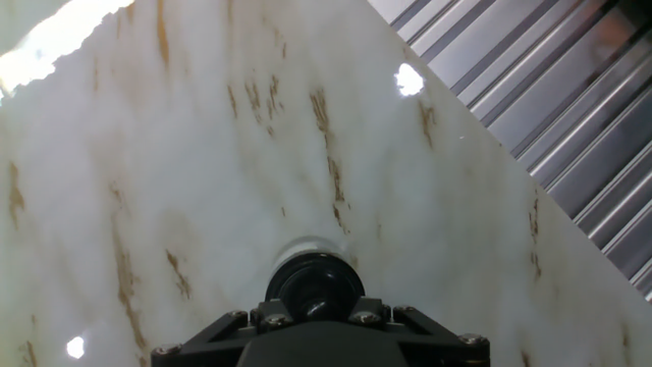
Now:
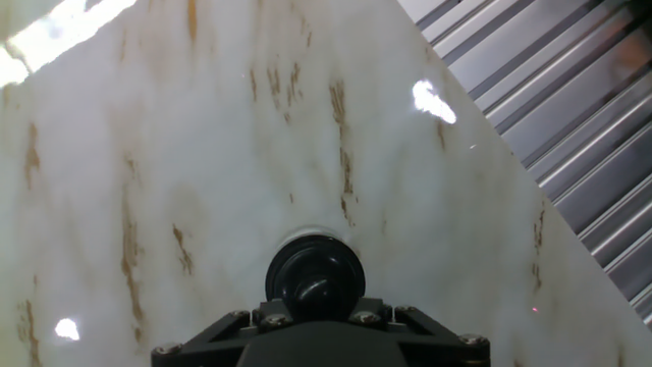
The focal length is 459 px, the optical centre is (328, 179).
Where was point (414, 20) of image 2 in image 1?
[387, 20]
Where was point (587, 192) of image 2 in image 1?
[578, 175]
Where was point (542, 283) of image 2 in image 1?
[542, 272]
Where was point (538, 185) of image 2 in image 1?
[529, 173]
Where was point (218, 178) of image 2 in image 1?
[207, 200]
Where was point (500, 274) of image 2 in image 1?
[499, 267]
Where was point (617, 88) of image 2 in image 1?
[600, 68]
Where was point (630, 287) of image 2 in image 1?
[629, 266]
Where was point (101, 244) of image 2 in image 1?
[95, 277]
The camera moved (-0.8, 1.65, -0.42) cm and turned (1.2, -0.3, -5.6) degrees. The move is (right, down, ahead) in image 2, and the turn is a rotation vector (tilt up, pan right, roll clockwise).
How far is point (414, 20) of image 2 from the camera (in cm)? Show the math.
Match in image 1: (387, 20)
Lens distortion: small
Corrected for the turn = (387, 20) rotated by (-1.2, 0.3, 5.6) degrees = (404, 37)
Disparity in y = 37 - 20 = 17 px
Pixels from centre = 37 - 179 = -142 px
Depth = (focal length * move down - pixels from centre * move ahead) / disparity = (459 * 1.65 - (-142) * (-0.42)) / 17 = (757.35 - 59.64) / 17 = 697.71 / 17 = 41.0 cm
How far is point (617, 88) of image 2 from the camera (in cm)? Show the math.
Match in image 1: (600, 68)
Lens distortion: small
Corrected for the turn = (600, 68) rotated by (-1.2, 0.3, 5.6) degrees = (611, 105)
Disparity in y = 105 - 88 = 17 px
Pixels from centre = 105 - 179 = -74 px
Depth = (focal length * move down - pixels from centre * move ahead) / disparity = (459 * 1.65 - (-74) * (-0.42)) / 17 = (757.35 - 31.08) / 17 = 726.27 / 17 = 42.7 cm
